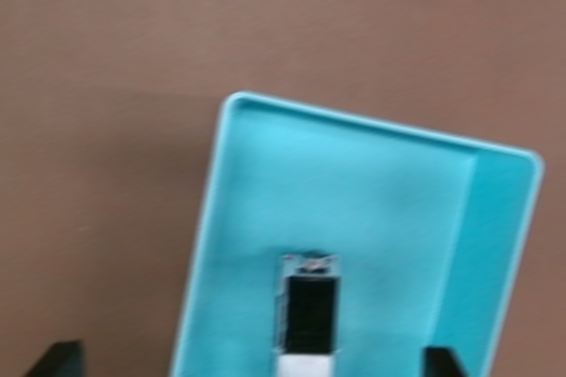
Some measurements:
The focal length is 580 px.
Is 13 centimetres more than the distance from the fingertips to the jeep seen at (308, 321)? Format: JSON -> {"result": false}
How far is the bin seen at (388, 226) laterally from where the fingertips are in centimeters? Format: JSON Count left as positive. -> {"left_cm": -9.9}
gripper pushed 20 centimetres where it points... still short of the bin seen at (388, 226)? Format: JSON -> {"result": true}
